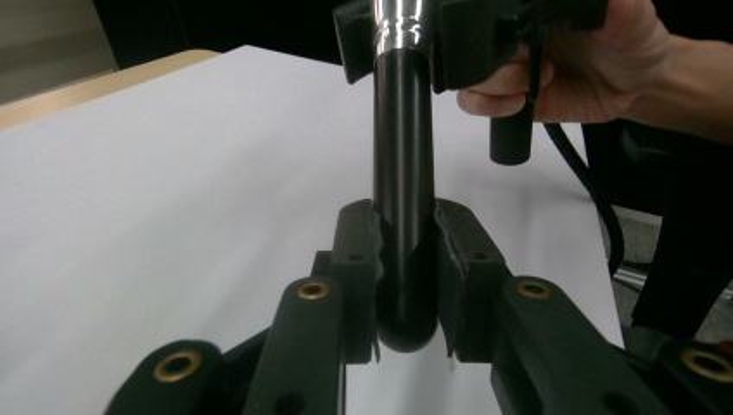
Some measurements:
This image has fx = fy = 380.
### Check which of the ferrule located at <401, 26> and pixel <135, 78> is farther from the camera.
pixel <135, 78>

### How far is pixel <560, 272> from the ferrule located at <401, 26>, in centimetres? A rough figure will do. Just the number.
22

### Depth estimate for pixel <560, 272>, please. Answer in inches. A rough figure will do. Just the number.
10

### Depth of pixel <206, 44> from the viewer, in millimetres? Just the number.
1284

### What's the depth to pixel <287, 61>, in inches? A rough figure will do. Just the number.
21

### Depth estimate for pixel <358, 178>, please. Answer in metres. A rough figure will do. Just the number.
0.32

